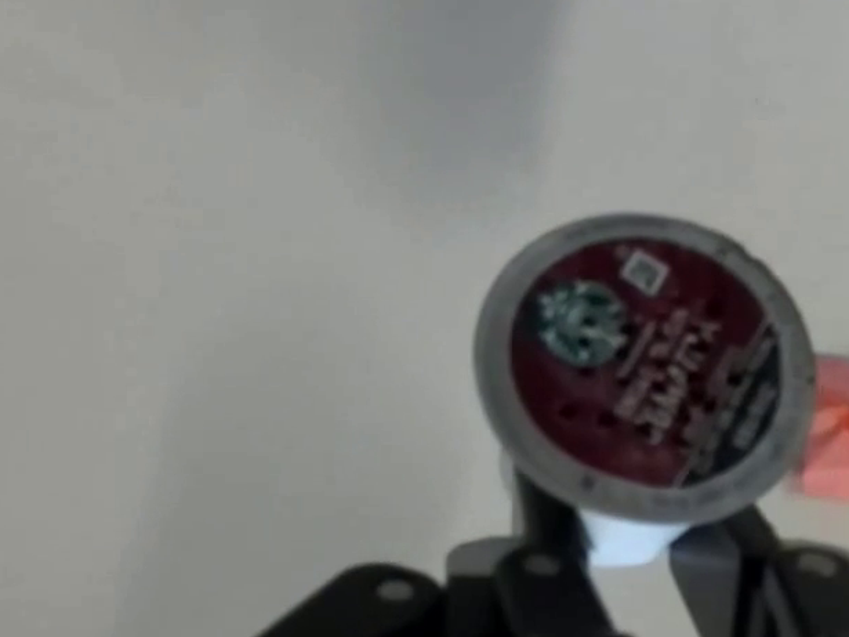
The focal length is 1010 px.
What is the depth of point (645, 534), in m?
0.136
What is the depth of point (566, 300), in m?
0.140
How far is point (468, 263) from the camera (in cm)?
23.9
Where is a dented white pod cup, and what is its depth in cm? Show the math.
Location: (641, 340)
Edges: (566, 226), (725, 517)
Apparent size = sqrt((725 - 566)^2 + (517 - 226)^2) = 332 px
True size: about 4.6 cm
Depth = focal length * true size / apparent size = 1010 * 4.6 / 332 = 14.0 cm
